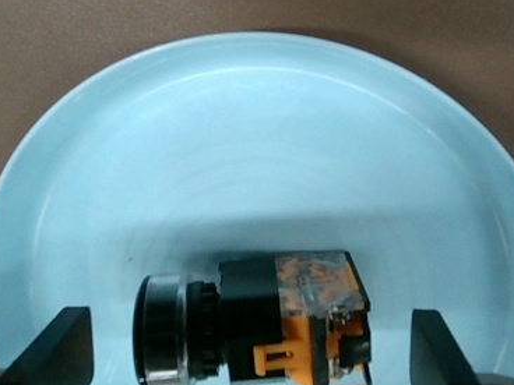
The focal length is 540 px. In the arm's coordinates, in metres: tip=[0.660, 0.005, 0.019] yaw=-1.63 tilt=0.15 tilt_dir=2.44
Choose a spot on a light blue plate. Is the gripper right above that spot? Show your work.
Light blue plate: at (207, 149)
Going straight down, the gripper lands at: (251, 338)
Offset right in the image ≈ -0.014 m
Offset up in the image ≈ 0.056 m
Image right, in the arm's axes = (cos(yaw), sin(yaw)) = (cos(-1.63), sin(-1.63)) = (-0.059, -0.998)
Image up, in the arm's axes = (-sin(yaw), cos(yaw)) = (0.998, -0.059)
Move = offset right × image right + offset up × image up = -0.014 × (-0.059, -0.998) + 0.056 × (0.998, -0.059) = (0.057, 0.011) m
Goal = tip + move = (0.660, 0.005) + (0.057, 0.011) = (0.717, 0.016) m
Length of the move = √(0.057² + 0.011²) = 0.058 m
Lined up (within 0.02 m)? 0.058 ≥ 0.02, so no
